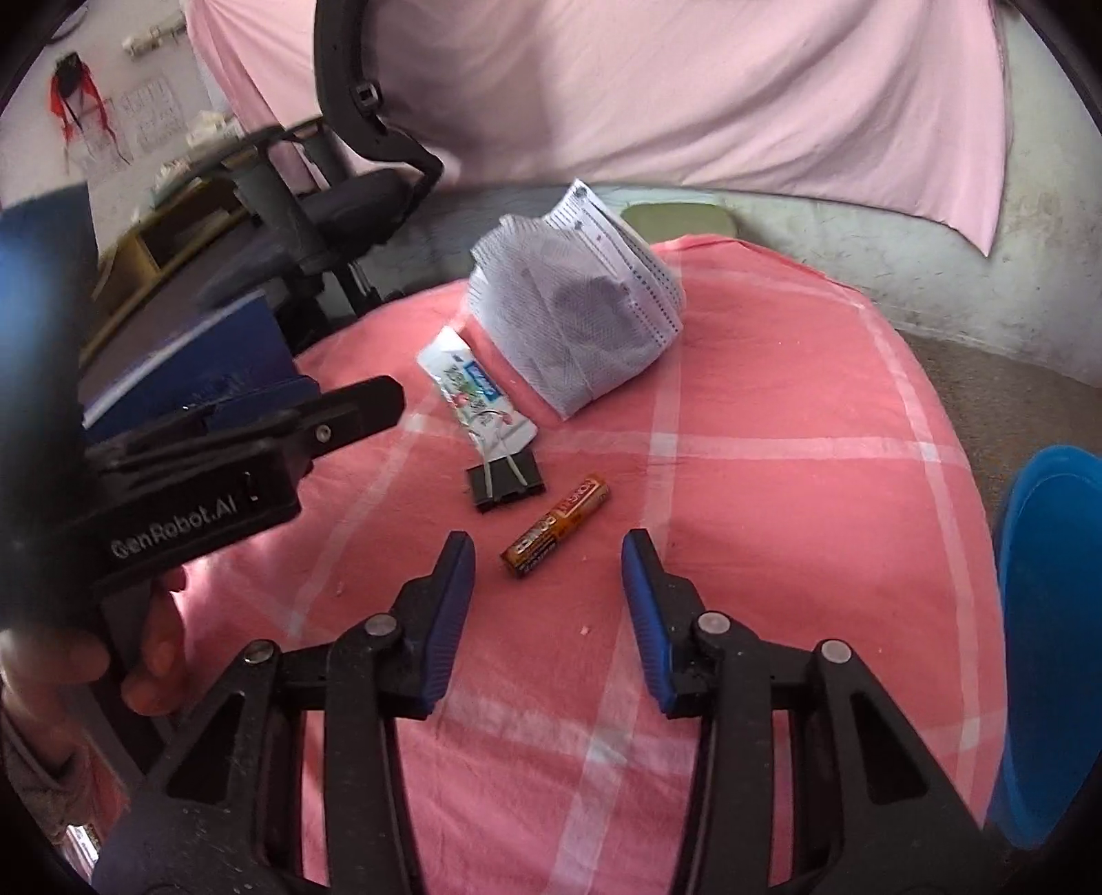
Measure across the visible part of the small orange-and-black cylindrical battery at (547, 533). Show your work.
True size ≈ 3.9 cm
Edges: (508, 568), (605, 482)
Apparent size = √((605 − 508)² + (568 − 482)²) = 130 px
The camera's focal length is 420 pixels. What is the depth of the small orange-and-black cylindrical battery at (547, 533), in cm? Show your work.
Distance = focal length × true size ÷ apparent size = 420 × 3.9 ÷ 130 = 12.6 cm
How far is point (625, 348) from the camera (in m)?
0.15
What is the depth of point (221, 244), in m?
0.73
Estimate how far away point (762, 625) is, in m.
0.09
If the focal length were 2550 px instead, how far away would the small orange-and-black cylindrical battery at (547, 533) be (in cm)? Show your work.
Distance = focal length × true size ÷ apparent size = 2550 × 3.9 ÷ 130 = 76.5 cm
